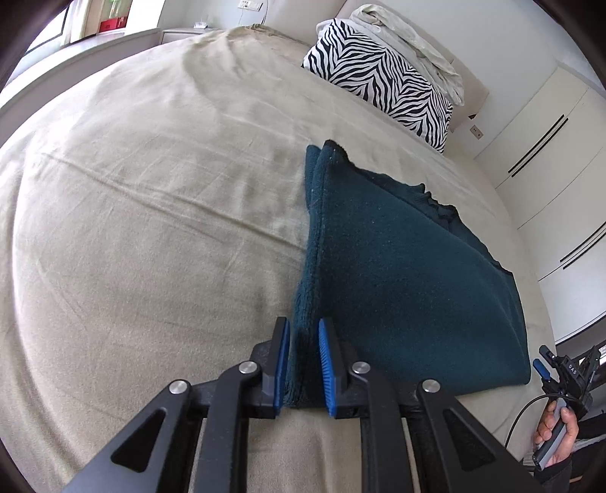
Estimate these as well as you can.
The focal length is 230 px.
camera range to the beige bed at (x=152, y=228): 128 mm
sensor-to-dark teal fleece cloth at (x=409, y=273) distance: 202 mm
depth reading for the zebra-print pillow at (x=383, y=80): 552 mm
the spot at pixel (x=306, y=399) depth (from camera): 119 mm
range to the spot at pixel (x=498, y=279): 295 mm
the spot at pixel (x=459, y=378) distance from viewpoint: 177 mm
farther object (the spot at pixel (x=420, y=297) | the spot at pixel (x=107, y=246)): the spot at pixel (x=420, y=297)
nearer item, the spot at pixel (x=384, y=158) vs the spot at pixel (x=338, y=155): the spot at pixel (x=338, y=155)
